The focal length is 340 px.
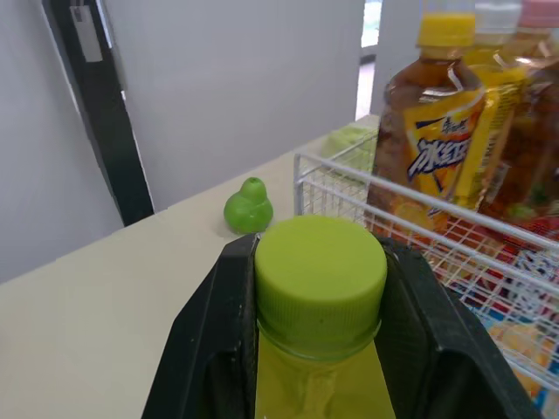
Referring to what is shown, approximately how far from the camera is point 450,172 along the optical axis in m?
0.238

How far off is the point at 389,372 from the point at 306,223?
4.0 centimetres

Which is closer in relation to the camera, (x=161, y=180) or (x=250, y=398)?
(x=250, y=398)

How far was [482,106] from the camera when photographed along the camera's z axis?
22.0 cm

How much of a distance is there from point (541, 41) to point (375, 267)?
0.270 meters

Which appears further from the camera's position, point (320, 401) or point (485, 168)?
point (485, 168)

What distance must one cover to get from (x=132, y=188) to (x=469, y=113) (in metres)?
0.613

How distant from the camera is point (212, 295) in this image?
0.068 metres

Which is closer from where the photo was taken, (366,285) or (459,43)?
(366,285)

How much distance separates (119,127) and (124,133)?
0.016m

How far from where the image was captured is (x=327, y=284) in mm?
73

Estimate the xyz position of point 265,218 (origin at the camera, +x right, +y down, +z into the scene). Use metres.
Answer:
(-0.025, 0.013, 0.515)

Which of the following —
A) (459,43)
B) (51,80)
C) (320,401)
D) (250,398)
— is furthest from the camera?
(51,80)

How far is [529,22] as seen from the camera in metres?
0.246

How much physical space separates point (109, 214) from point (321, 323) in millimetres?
702

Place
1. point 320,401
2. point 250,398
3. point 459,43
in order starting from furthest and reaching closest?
point 459,43 > point 320,401 > point 250,398

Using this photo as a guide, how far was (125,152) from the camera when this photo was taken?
0.632 meters

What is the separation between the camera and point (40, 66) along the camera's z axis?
1.660ft

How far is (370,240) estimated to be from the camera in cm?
8.5

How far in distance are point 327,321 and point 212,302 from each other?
2.4cm

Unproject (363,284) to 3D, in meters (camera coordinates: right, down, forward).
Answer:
(0.017, 0.016, 0.073)

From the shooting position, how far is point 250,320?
71mm

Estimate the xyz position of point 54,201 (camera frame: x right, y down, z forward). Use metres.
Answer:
(-0.399, -0.016, 0.594)
